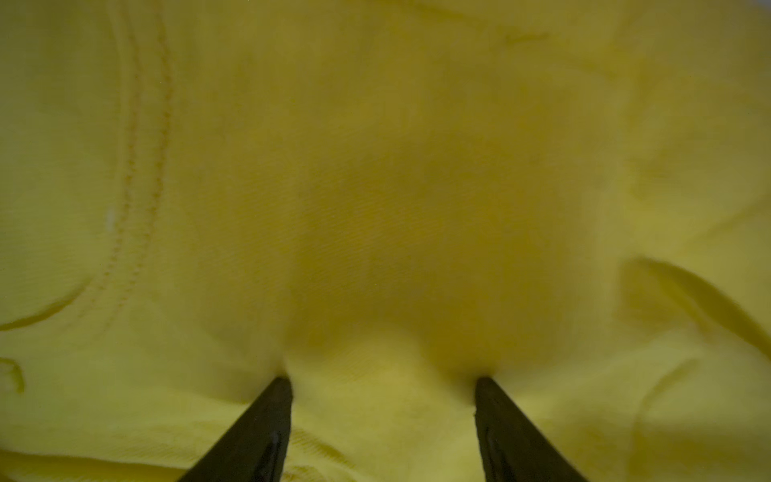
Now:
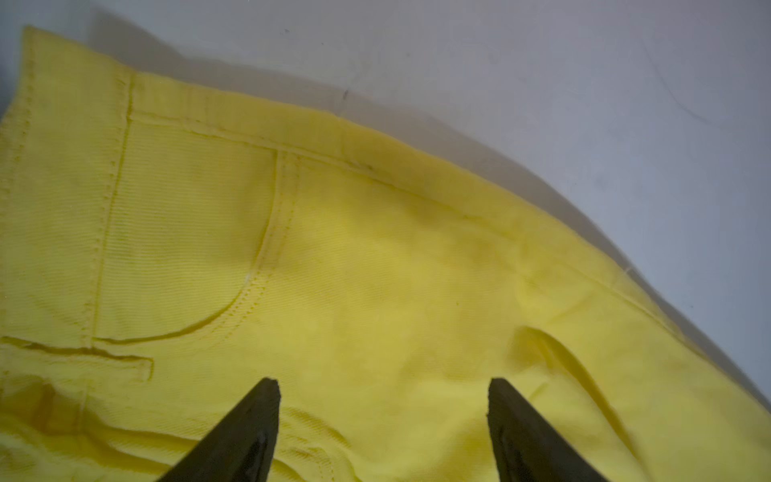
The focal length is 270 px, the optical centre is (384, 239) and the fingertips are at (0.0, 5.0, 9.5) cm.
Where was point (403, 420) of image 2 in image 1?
[432, 426]
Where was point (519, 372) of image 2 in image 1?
[643, 344]
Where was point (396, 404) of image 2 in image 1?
[420, 403]
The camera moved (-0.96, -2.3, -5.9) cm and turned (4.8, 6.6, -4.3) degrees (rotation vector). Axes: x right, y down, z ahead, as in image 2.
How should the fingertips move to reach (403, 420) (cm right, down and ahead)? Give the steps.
In image 1: (432, 426)
Lens distortion: small, but non-square pixels can throw off triangulation
Depth ≈ 15.5 cm
Right of the camera ≈ 1.1 cm
Down from the camera ≈ 9.8 cm
From the fingertips = (right, down, depth) - fingertips = (1.1, 9.8, 15.5) - (0.0, 5.0, 9.5) = (1.1, 4.8, 6.0) cm
Is that point where the fingertips would close? no
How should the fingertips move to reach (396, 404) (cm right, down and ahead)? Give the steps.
In image 1: (420, 403)
Lens distortion: small, but non-square pixels can throw off triangulation
Depth ≈ 15.2 cm
Right of the camera ≈ 0.7 cm
Down from the camera ≈ 8.7 cm
From the fingertips = (right, down, depth) - fingertips = (0.7, 8.7, 15.2) - (0.0, 5.0, 9.5) = (0.7, 3.7, 5.7) cm
Is that point where the fingertips would close? no
